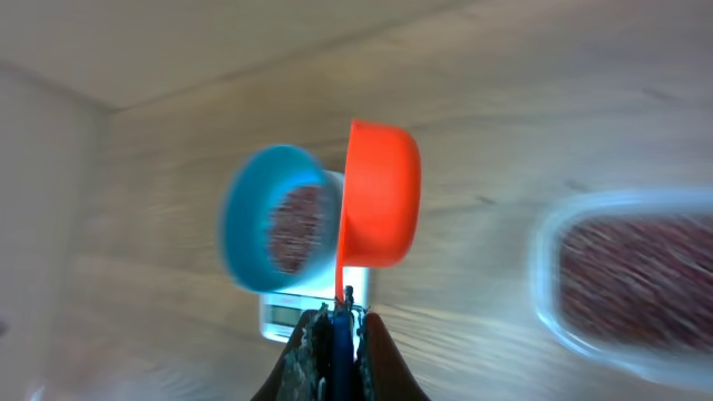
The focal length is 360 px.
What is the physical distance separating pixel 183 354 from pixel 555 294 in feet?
1.835

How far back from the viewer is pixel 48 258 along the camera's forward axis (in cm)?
87.5

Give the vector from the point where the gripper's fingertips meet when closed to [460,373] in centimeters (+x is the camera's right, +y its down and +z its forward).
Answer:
(10.5, 13.7, 25.8)

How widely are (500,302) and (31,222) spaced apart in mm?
1031

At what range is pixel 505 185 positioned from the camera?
0.369m

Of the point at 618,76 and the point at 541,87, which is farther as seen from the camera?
the point at 541,87

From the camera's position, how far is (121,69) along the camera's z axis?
2.382ft

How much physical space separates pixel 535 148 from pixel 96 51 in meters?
0.768

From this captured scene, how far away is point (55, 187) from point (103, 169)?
11.2 cm

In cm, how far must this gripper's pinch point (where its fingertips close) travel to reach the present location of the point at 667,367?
24.8

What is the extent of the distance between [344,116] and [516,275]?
302 mm

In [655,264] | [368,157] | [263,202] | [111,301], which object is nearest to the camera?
[368,157]

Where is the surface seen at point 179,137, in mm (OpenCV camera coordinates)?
(-358, -127, 742)

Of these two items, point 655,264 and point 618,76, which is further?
point 618,76

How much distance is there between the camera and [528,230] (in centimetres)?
34.8

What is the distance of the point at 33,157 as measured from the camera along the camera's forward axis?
0.844 m

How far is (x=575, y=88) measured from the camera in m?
0.353

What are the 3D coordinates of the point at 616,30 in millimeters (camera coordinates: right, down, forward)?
(253, -162, 344)

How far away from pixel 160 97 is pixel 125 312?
1.559 feet

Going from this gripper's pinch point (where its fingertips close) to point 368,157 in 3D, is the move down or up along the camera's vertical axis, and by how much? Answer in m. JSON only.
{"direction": "up", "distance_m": 0.050}

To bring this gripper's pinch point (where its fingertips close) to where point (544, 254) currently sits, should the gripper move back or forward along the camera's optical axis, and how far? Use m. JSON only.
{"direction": "forward", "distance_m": 0.178}

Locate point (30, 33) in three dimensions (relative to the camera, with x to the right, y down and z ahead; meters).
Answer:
(-0.580, -0.296, 0.644)

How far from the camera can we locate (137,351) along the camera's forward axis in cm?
65.8

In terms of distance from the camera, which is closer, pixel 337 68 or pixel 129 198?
pixel 337 68

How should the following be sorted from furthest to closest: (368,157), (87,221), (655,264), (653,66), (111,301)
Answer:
(87,221) → (111,301) → (653,66) → (655,264) → (368,157)

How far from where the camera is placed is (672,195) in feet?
0.884

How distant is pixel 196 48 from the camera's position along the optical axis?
623 millimetres
